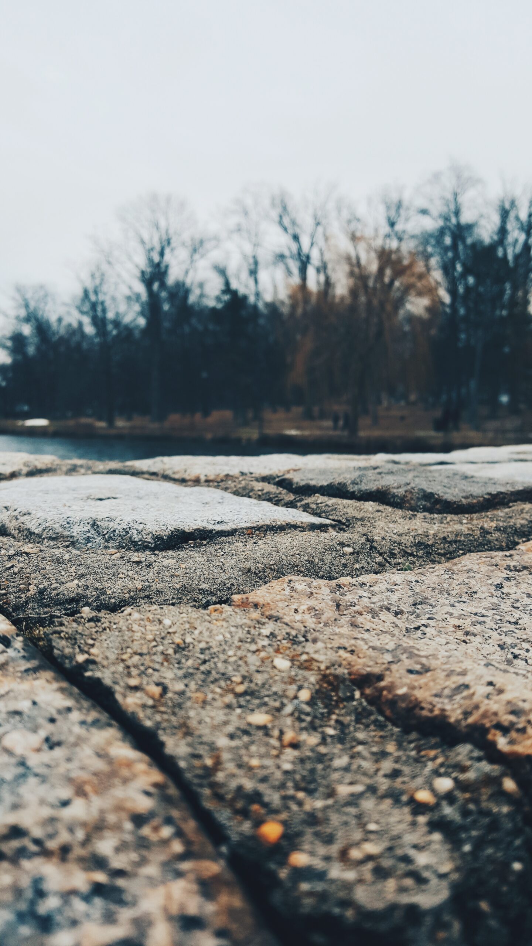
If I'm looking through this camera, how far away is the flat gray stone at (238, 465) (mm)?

roughly 803 millimeters

